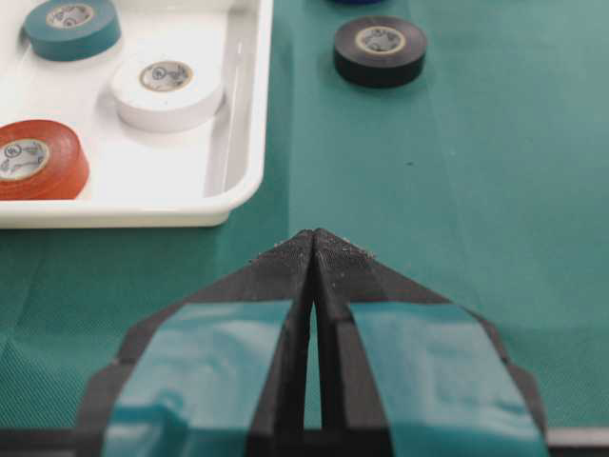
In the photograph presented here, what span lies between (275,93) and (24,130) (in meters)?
0.17

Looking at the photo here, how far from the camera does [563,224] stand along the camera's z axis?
339 mm

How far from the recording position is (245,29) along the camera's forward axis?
1.585ft

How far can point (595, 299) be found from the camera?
0.996 ft

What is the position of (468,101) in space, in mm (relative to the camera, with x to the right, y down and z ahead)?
(121, -85, 417)

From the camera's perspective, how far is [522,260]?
0.32m

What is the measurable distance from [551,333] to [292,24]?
1.046 feet

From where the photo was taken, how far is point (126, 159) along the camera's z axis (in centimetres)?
37.9

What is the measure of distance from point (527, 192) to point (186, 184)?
7.97 inches

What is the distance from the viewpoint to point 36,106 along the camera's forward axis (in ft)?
1.38

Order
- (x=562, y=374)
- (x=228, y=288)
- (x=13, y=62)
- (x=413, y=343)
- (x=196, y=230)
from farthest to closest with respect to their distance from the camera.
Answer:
(x=13, y=62), (x=196, y=230), (x=562, y=374), (x=228, y=288), (x=413, y=343)

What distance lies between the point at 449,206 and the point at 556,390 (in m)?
0.12

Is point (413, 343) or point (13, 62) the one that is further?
point (13, 62)

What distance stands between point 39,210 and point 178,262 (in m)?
0.07

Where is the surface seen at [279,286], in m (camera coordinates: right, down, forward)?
(-0.003, 0.011, 0.106)

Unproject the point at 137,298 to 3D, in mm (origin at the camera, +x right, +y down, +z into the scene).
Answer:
(-79, 37, 307)

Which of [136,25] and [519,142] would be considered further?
[136,25]

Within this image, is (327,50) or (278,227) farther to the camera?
(327,50)

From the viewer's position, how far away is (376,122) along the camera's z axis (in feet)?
1.32

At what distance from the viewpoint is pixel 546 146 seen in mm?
384

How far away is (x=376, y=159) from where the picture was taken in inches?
14.83

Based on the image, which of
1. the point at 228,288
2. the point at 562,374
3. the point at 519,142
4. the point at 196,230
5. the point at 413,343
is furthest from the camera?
the point at 519,142

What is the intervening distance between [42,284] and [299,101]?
207 millimetres
